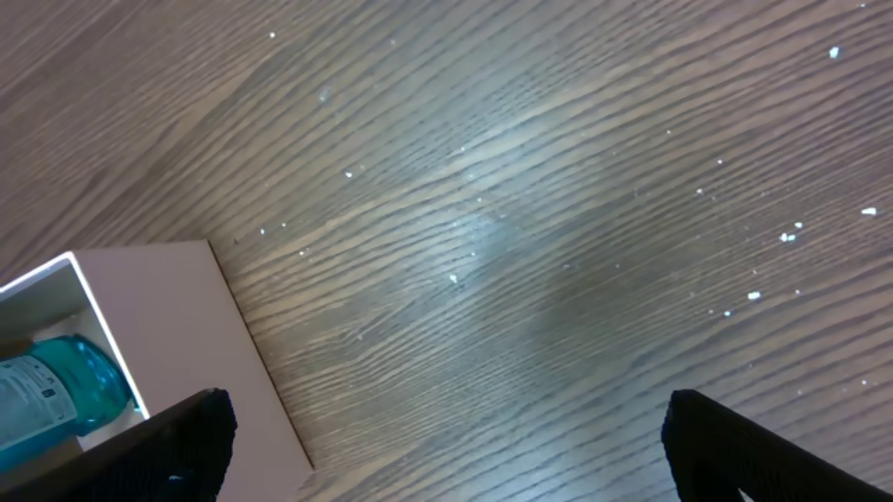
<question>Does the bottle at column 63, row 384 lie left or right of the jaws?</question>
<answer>left</answer>
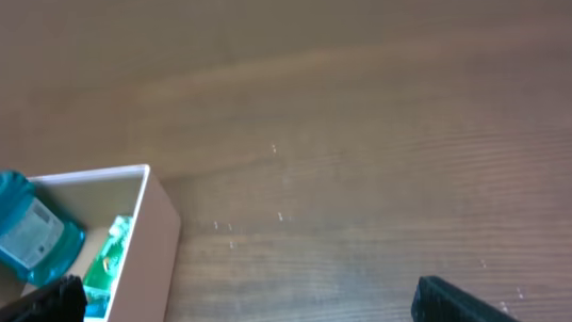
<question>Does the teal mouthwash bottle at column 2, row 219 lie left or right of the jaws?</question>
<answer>left</answer>
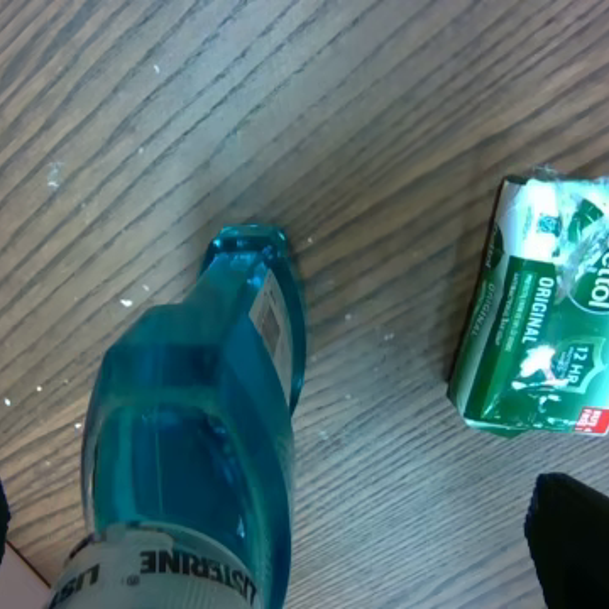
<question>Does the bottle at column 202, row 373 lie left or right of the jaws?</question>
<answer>left</answer>
